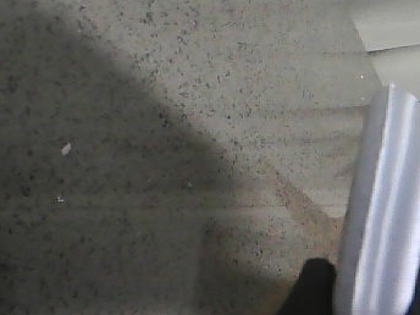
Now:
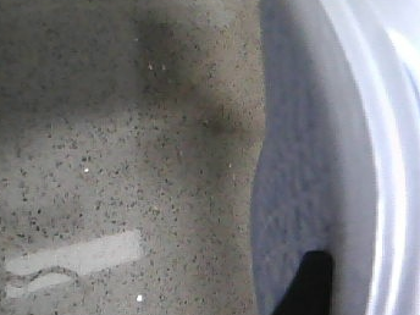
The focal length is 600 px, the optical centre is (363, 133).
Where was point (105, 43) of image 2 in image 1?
hidden
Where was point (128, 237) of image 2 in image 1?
out of view
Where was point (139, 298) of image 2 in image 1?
out of view
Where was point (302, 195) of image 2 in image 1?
out of view
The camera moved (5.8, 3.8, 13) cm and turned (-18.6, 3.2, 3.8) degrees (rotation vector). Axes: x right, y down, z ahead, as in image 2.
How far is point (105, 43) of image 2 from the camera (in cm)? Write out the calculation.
Same point in image 1: hidden, so can't triangulate
Estimated depth ~ 31.9 cm
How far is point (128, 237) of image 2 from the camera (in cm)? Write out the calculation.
Same point in image 1: out of view, so can't triangulate
Estimated depth ~ 33.3 cm
